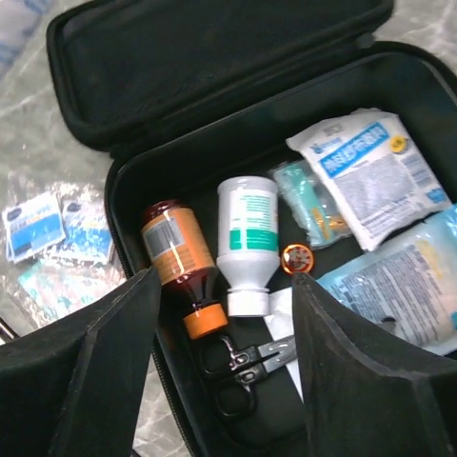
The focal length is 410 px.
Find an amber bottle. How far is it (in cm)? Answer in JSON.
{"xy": [176, 247], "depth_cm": 29.2}
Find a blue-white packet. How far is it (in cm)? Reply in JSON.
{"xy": [30, 219], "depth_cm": 35.7}
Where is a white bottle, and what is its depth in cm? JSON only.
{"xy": [249, 228], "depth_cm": 29.2}
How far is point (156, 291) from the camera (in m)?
0.145
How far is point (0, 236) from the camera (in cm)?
35.6
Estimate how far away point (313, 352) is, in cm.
10.2
